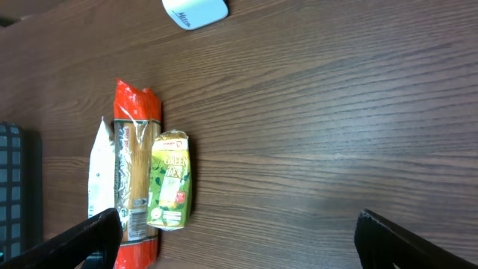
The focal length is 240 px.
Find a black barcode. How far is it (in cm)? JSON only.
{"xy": [137, 225], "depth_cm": 35.3}
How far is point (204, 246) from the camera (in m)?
0.357
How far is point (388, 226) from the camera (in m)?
0.076
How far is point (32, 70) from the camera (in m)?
0.615
